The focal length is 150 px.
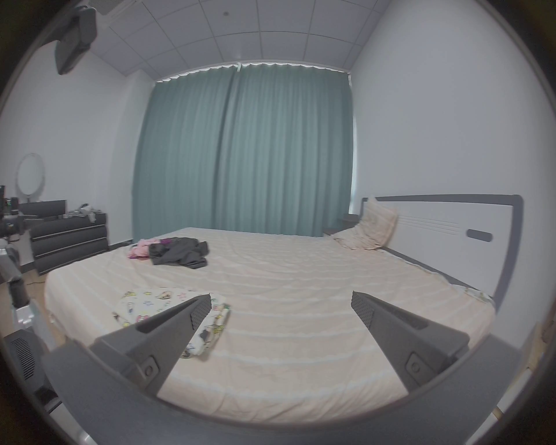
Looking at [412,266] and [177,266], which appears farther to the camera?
[412,266]

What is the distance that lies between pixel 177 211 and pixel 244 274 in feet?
5.753

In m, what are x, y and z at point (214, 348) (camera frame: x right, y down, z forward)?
(-0.137, 0.272, 0.250)

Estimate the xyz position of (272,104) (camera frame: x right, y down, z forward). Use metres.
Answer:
(-0.072, -1.569, 1.667)

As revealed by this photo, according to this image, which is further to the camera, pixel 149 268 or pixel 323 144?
pixel 323 144

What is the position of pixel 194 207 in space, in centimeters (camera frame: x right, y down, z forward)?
(-109.9, -19.6, 181.7)

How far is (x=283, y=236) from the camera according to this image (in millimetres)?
1486

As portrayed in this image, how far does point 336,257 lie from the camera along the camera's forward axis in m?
0.918

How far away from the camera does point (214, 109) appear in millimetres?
1661

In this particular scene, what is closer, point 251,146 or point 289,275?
point 289,275

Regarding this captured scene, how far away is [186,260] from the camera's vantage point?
2.076 ft

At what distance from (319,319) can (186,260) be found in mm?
615

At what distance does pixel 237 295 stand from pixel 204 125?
7.071ft

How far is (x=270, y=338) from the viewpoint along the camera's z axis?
294 millimetres

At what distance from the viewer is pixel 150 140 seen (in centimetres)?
168.9

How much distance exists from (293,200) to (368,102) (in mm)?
1517

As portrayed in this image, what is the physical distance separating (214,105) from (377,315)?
8.148ft

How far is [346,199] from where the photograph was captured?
6.062 feet

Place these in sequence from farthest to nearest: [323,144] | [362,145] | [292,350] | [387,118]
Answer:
[323,144] > [362,145] > [387,118] > [292,350]

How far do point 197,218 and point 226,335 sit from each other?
182.4 cm

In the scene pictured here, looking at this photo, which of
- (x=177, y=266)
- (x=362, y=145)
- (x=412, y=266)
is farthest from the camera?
(x=362, y=145)

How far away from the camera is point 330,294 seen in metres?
0.503

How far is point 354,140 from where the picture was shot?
1.718 meters
